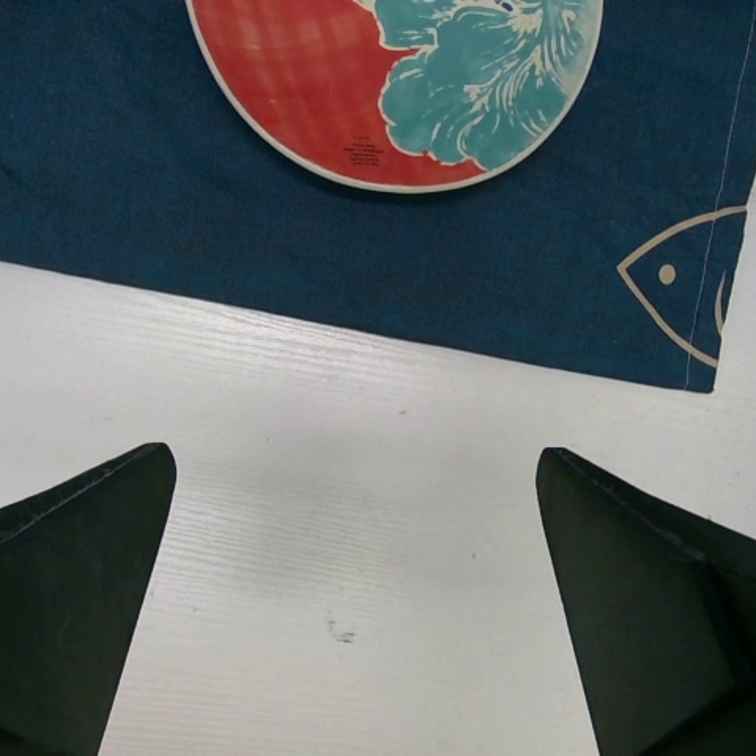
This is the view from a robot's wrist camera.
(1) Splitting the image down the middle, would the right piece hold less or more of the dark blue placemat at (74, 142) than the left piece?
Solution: less
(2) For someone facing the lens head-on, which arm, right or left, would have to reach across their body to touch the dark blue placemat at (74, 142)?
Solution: left
